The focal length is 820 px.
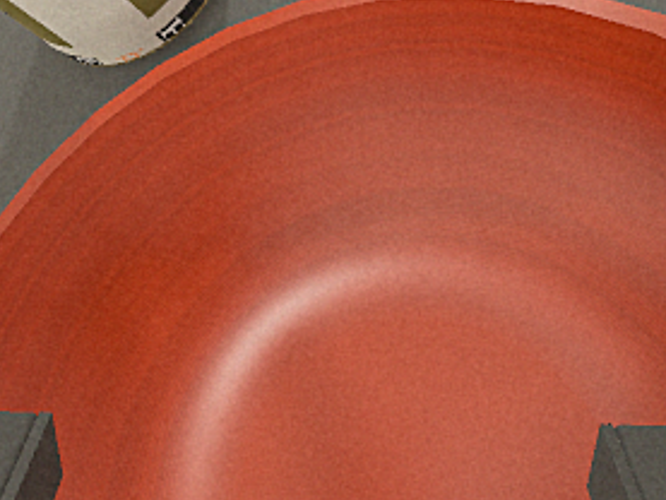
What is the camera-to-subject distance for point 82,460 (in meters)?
0.154

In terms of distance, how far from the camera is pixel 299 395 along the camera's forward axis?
154 millimetres

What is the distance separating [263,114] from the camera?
145mm

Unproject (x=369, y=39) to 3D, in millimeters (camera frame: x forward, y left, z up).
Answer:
(133, -6, 35)

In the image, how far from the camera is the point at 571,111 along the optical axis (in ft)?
0.418

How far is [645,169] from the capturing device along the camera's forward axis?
0.124 meters

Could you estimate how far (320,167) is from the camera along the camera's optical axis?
150mm

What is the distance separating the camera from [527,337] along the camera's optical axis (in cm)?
14.1

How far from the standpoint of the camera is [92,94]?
0.196 metres
